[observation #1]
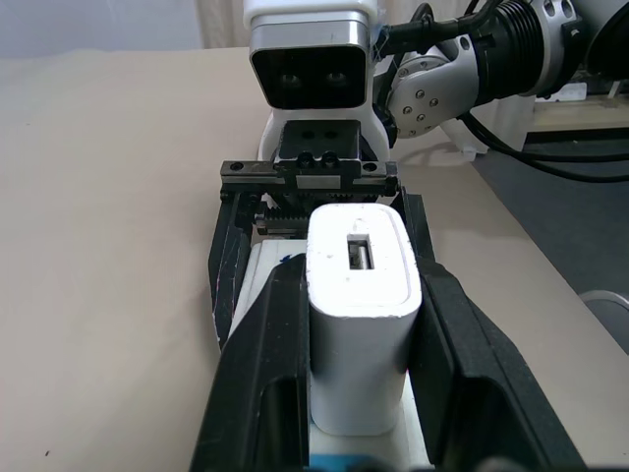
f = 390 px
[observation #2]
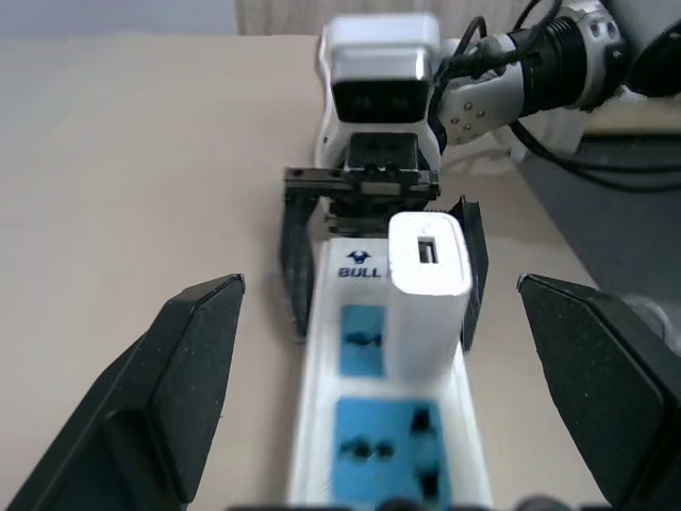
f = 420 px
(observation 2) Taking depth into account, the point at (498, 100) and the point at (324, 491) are 0.25 metres apart.
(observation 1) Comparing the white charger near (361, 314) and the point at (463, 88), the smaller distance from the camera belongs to the white charger near (361, 314).
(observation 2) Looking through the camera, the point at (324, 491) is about 0.12 metres away.
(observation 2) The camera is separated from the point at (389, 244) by 0.13 metres.
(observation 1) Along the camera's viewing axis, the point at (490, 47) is 0.23 metres out.
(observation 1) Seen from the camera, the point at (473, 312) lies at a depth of 0.07 metres.
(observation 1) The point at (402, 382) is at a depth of 0.09 metres.
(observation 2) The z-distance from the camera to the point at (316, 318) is 0.17 metres.
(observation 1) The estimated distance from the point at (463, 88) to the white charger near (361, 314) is 0.22 metres.
